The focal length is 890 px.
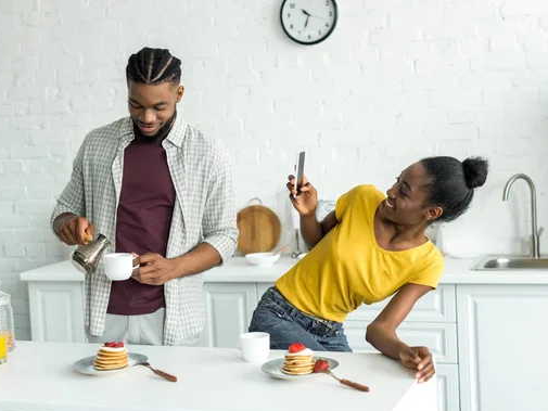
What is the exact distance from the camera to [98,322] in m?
2.80

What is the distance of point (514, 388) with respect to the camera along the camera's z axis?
3768 mm

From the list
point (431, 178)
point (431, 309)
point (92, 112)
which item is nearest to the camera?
point (431, 178)

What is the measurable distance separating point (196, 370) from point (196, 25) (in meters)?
2.61

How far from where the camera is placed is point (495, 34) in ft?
13.8

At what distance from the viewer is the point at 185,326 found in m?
2.83

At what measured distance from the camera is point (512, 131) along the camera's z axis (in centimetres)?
422

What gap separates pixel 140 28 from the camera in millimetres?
4714

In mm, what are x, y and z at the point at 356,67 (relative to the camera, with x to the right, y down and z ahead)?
(410, -684, 4416)

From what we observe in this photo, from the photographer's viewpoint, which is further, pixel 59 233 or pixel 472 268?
pixel 472 268

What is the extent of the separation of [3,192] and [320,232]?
2.72m

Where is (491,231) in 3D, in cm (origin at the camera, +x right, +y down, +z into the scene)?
(105, 13, 430)

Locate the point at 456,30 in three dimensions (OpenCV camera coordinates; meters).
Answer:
(0.87, -0.84, 4.25)

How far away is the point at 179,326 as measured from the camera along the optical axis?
2.81m

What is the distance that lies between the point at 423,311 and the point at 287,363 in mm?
1691

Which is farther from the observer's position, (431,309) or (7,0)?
(7,0)

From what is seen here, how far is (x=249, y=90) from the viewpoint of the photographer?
4.59 meters

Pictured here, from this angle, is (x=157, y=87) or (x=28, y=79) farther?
(x=28, y=79)

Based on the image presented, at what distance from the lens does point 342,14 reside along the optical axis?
440cm

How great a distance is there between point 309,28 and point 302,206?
191 cm

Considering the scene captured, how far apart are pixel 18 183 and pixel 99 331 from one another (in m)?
2.39

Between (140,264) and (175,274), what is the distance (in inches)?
5.7

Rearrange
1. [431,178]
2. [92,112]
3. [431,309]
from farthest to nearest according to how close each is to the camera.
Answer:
1. [92,112]
2. [431,309]
3. [431,178]
